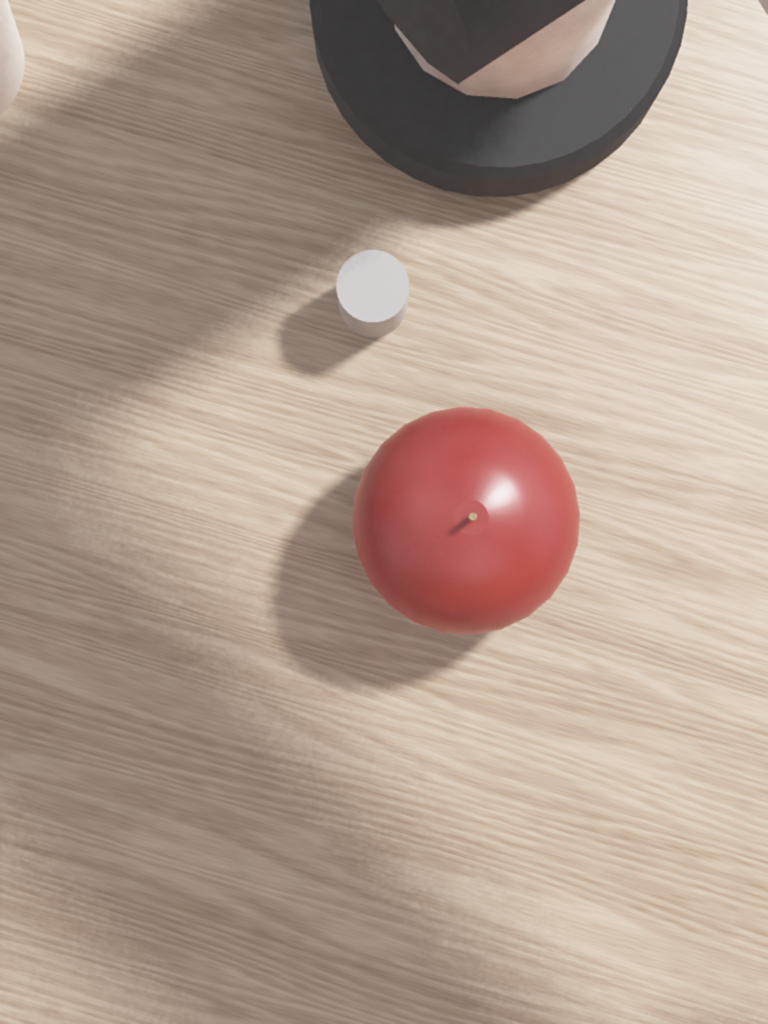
Operator: How far does the spot at (628, 466) lie from the point of view of this shot?
Robot: ~62.9 centimetres
Operator: Measure the cylinder @ (373, 293) to the spot at (435, 561), straight line.
Robot: ~10.8 centimetres
Operator: How far does the camera sit from the cylinder @ (373, 293)?
Robot: ~59.2 centimetres
Operator: How far away does the spot at (510, 919) sit from the point where this was shot?
Robot: ~62.2 centimetres
Operator: Give me the range from the camera to the spot at (411, 155).
Robot: ~60.1 centimetres
Operator: How far away does the spot at (47, 850) sit from the point where this was shot?
Robot: ~62.3 centimetres
Operator: In the actual world, the spot at (47, 850) is how far from the spot at (408, 93)?
Robot: ~32.3 centimetres
Operator: I'd like to know the distance between the spot at (628, 466) and the spot at (411, 155).
Robot: ~14.8 centimetres
